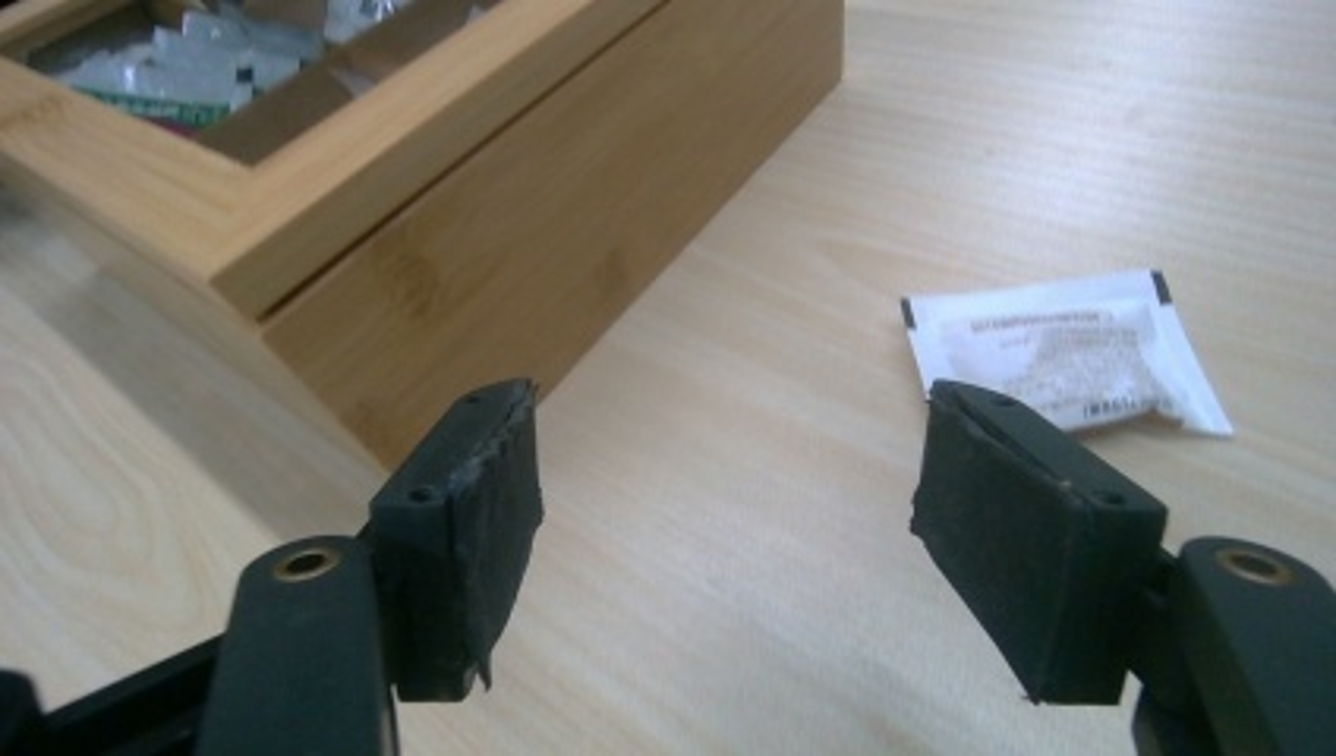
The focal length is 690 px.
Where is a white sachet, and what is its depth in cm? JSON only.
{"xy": [1063, 351], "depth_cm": 17.1}
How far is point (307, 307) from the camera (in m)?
0.131
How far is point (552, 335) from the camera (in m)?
0.192
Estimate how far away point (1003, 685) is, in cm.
13.6
